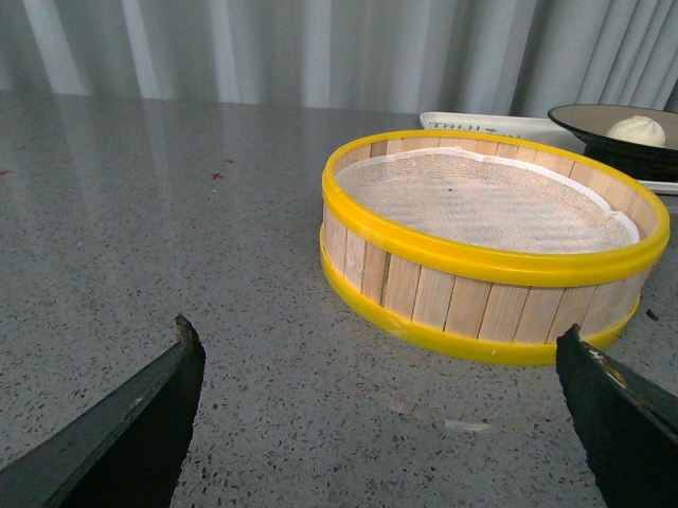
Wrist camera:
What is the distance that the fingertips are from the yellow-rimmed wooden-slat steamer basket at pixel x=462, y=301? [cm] 11.9
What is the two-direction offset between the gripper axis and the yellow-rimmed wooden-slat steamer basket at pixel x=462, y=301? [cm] right: 5.2 and down: 5.2
